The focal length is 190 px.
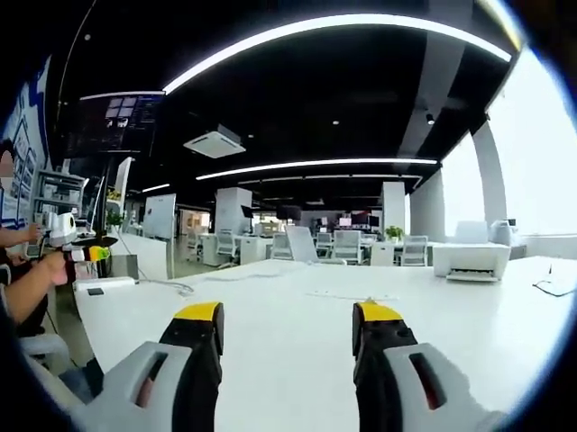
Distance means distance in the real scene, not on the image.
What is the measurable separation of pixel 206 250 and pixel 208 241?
22.6 centimetres

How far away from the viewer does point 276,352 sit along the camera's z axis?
0.830 ft

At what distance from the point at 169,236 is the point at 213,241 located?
2.066 metres

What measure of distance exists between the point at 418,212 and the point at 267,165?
468.7 cm

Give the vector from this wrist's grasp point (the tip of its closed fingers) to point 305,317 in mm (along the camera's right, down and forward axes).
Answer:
(29, 175, 271)

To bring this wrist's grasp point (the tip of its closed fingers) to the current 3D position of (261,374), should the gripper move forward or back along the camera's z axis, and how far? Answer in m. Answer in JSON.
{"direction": "forward", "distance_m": 0.064}

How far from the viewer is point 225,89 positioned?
2091mm

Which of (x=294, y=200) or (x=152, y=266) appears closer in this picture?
(x=152, y=266)

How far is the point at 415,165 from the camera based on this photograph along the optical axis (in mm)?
4036

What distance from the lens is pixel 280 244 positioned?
387.5cm

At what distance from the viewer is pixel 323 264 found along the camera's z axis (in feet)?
3.731

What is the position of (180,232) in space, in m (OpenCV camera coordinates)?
(-2.944, 0.384, 4.624)

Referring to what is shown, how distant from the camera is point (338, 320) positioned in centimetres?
37.4

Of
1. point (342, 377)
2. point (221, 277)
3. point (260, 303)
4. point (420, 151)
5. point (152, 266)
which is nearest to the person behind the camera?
point (342, 377)

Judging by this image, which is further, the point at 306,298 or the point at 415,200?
the point at 415,200

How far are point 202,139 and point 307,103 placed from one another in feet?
6.180

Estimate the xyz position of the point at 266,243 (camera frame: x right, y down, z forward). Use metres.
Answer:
(-0.468, 0.538, 4.082)

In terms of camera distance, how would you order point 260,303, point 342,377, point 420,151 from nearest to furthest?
point 342,377, point 260,303, point 420,151

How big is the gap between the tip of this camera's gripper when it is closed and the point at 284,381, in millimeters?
168

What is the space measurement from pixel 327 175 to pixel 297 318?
16.039ft

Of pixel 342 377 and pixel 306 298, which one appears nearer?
pixel 342 377

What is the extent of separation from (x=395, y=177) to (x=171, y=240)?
568.3 cm

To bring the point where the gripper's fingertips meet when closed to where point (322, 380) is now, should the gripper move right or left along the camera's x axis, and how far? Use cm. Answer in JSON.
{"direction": "right", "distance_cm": 3.4}

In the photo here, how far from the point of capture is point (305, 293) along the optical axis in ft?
1.896

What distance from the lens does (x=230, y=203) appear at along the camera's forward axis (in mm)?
5035

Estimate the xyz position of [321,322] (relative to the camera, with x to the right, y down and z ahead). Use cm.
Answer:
(7.4, 23.0, 37.1)

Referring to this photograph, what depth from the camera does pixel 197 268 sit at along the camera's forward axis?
12.093ft
